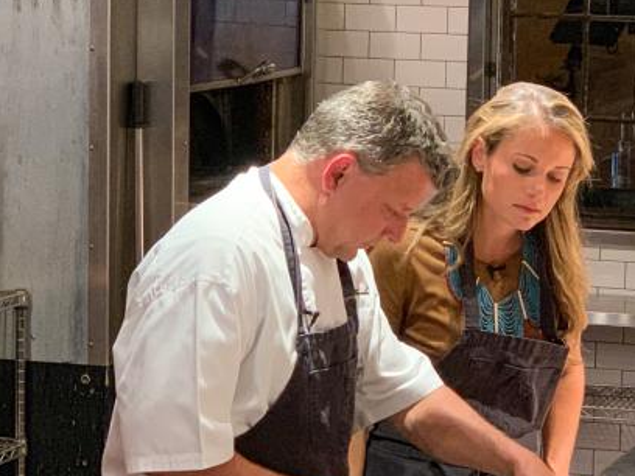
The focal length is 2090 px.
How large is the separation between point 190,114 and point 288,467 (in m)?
2.77

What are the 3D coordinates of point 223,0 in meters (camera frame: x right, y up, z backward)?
(-0.28, 0.71, -6.25)

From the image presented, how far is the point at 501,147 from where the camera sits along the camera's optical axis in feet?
13.4

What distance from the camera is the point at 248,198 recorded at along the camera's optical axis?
3.50m

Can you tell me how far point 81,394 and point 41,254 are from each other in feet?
1.34

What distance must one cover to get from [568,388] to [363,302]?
760 mm

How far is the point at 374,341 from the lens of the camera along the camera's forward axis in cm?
384

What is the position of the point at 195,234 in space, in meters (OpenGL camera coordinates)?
(-0.20, 0.01, -3.42)

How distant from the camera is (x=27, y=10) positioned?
5828 millimetres

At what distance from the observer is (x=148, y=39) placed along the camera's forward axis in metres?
5.87

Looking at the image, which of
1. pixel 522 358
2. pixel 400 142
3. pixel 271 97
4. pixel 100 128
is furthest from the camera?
pixel 271 97

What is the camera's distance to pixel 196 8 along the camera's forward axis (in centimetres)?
603

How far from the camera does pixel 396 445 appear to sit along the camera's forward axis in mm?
4169

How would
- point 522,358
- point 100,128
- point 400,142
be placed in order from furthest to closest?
point 100,128, point 522,358, point 400,142

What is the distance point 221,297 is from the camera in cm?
335

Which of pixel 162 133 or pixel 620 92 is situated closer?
pixel 162 133

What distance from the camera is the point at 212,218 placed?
345 cm

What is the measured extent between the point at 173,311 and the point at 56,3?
2.63 m

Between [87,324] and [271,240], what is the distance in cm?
246

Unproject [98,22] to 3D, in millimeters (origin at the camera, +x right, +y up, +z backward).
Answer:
(-599, 592, -5774)

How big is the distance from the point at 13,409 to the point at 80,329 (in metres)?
0.33

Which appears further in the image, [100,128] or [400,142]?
[100,128]

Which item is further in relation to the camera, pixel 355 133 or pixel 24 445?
pixel 24 445
